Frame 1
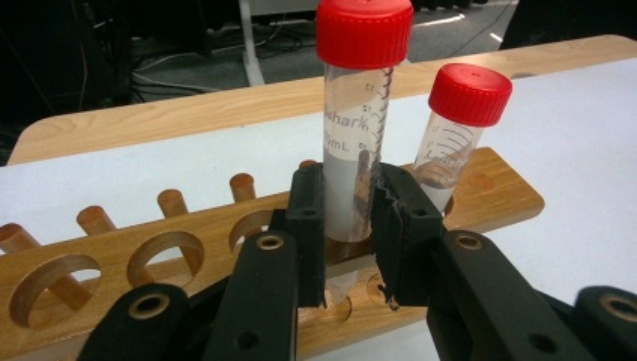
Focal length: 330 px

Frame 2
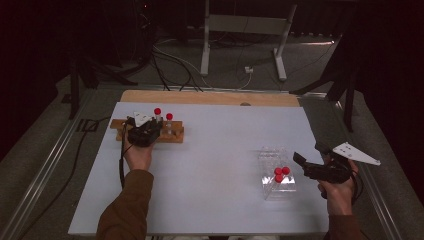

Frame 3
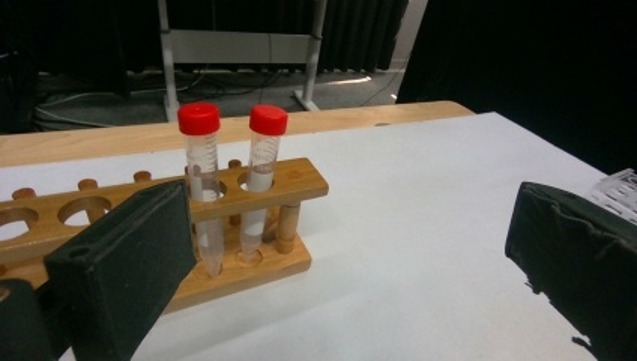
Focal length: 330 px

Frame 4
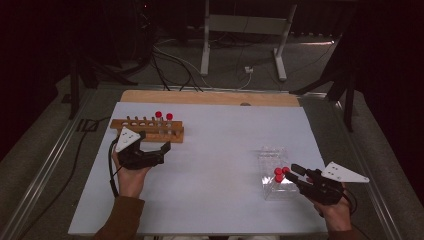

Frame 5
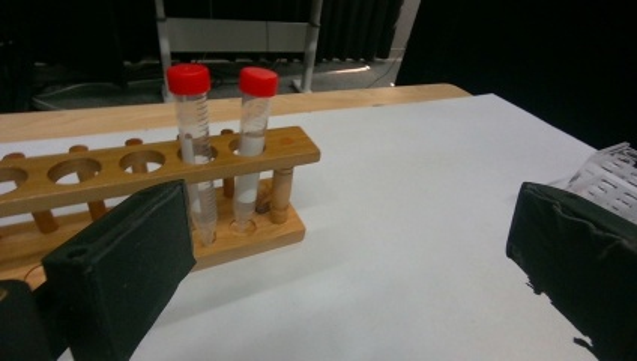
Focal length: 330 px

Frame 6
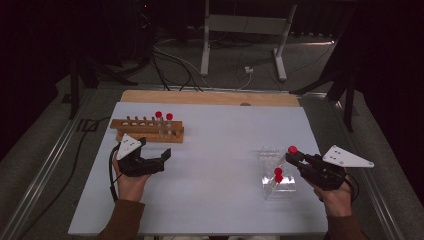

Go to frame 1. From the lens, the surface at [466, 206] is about 0.120 meters away.
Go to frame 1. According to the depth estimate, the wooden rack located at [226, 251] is 0.104 meters from the camera.
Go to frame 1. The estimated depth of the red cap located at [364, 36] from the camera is 0.061 meters.
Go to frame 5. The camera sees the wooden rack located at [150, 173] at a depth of 0.172 meters.
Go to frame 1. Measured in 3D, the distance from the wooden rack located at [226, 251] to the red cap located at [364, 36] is 0.075 meters.
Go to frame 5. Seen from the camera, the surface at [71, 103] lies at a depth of 1.488 meters.
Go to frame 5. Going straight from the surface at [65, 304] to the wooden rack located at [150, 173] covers 0.127 meters.
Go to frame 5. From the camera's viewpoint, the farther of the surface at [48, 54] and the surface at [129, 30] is the surface at [129, 30].
